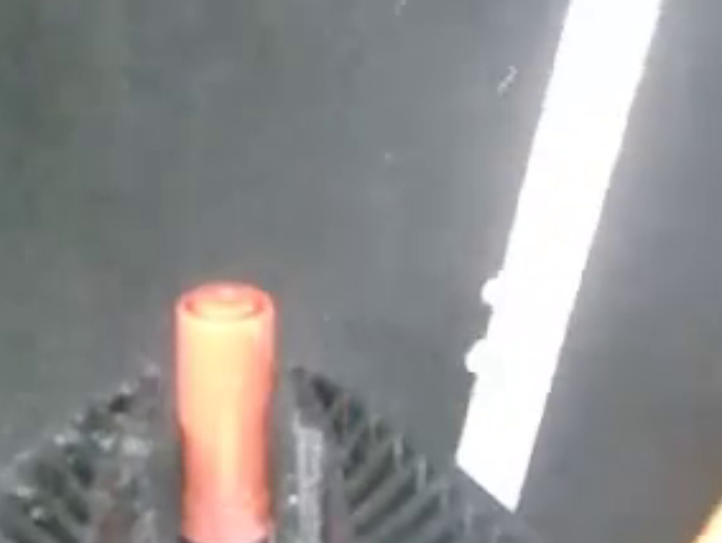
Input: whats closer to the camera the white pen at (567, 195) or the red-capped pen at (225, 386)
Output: the red-capped pen
